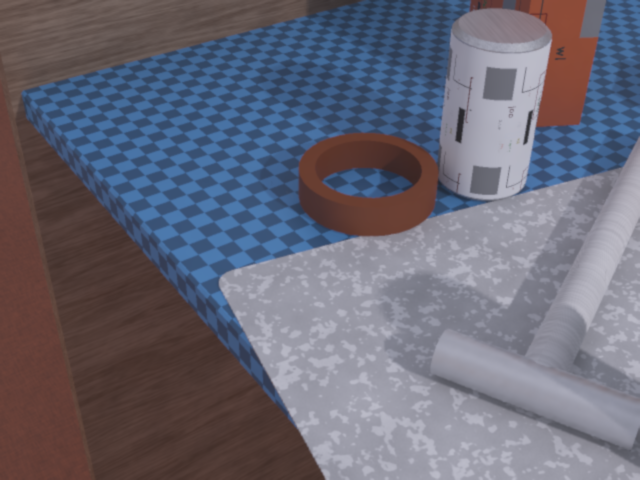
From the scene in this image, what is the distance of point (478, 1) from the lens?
788 mm

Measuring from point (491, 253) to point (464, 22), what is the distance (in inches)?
6.12

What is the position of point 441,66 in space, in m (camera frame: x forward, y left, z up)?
(0.814, -0.113, 0.161)

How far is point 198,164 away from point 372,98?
17.7 centimetres

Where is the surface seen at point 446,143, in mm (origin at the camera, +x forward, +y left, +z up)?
(624, -90, 69)

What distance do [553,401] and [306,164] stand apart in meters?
0.257

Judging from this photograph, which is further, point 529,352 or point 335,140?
point 335,140

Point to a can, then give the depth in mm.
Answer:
(491,102), 583 mm

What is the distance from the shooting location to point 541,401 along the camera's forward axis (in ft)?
1.498

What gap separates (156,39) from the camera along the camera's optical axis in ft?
2.682

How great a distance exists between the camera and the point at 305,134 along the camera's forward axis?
0.711 m

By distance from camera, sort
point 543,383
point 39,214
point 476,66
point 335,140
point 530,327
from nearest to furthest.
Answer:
1. point 543,383
2. point 530,327
3. point 476,66
4. point 335,140
5. point 39,214

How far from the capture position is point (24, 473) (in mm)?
1450

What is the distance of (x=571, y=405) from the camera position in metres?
0.450

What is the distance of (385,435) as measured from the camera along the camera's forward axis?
1.508 ft

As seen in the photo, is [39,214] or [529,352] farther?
[39,214]

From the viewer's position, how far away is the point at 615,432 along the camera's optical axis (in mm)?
443

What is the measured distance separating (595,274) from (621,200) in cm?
8.7
